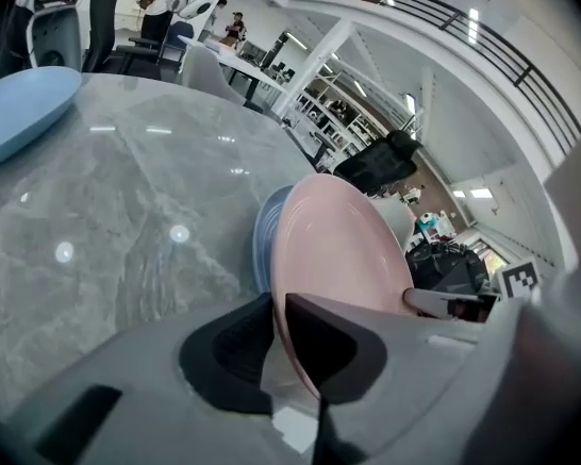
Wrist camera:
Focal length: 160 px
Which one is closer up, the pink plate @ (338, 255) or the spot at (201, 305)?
spot at (201, 305)

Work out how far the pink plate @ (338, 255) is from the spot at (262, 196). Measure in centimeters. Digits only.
13.7

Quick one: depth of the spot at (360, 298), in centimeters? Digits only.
16.0

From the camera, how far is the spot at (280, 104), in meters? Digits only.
2.636

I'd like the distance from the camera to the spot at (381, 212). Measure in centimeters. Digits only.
92.6

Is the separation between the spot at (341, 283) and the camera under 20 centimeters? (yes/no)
Yes.

